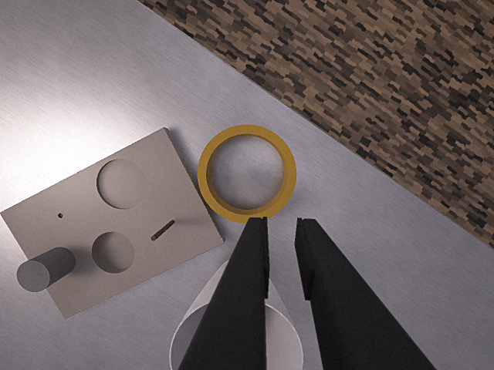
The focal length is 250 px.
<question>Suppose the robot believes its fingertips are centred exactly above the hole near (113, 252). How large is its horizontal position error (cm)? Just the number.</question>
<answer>16.6</answer>
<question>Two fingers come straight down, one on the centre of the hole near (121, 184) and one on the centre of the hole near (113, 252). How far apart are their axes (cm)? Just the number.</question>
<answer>7.1</answer>
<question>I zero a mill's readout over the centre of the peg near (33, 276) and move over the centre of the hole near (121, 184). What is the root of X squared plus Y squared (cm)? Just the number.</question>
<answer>10.4</answer>
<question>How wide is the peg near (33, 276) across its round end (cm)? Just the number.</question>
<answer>3.0</answer>
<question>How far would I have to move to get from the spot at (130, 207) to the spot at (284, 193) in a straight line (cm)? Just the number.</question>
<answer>15.5</answer>
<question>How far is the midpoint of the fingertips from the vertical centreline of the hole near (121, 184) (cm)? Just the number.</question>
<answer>13.9</answer>
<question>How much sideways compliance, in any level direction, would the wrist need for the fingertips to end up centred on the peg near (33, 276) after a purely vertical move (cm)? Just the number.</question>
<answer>22.0</answer>
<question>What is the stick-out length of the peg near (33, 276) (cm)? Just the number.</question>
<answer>3.4</answer>
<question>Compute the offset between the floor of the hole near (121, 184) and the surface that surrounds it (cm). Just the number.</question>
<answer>0.4</answer>
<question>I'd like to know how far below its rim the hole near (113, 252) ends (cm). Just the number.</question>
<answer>1.1</answer>
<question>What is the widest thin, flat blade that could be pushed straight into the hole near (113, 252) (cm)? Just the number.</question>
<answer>4.4</answer>
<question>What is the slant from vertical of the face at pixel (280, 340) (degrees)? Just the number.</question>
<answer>9</answer>
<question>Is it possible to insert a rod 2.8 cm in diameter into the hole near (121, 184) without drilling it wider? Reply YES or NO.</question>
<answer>YES</answer>
